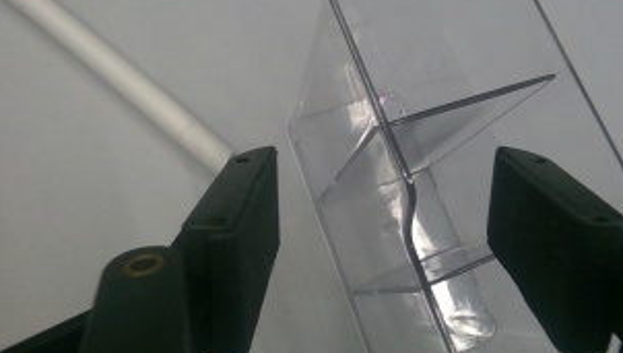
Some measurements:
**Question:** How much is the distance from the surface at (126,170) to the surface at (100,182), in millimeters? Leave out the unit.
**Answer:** 11

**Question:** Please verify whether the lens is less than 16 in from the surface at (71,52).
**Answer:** yes

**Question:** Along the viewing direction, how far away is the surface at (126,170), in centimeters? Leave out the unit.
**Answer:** 19.3

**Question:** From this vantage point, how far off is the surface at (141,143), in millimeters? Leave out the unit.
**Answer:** 197

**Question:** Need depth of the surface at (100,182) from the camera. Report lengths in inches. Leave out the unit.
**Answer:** 7.5

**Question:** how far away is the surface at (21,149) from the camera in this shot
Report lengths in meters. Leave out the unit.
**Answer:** 0.187

